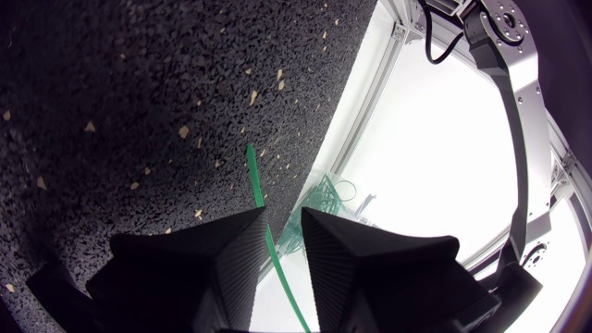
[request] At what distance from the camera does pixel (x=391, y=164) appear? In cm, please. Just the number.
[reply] 63.6
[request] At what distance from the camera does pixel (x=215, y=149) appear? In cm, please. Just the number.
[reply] 9.4
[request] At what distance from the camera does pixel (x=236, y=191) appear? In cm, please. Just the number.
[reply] 13.8
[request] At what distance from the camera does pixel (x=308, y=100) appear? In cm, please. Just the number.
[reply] 16.0
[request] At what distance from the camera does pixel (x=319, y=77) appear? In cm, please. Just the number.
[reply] 15.2
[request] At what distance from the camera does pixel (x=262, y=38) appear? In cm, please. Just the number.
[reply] 7.7
